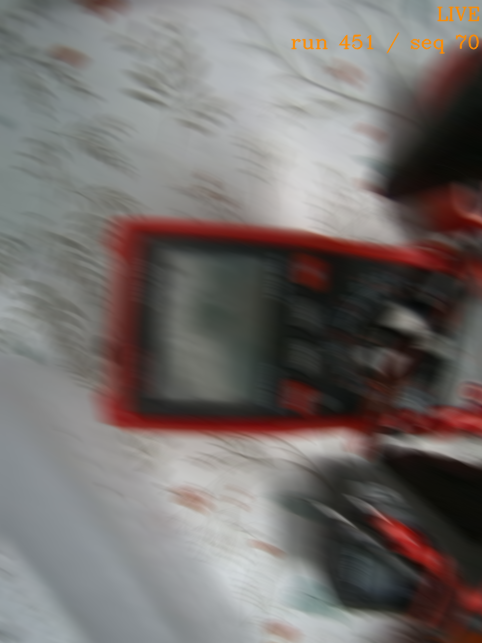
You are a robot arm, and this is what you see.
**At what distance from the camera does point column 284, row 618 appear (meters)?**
About 0.160 m

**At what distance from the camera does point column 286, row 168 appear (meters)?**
About 0.150 m

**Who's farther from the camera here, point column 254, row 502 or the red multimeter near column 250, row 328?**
Point column 254, row 502

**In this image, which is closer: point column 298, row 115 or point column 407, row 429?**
Point column 407, row 429

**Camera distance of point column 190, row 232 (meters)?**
About 0.097 m

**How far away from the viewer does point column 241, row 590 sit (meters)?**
About 0.156 m

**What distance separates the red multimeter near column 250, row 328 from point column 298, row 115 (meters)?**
About 0.128 m

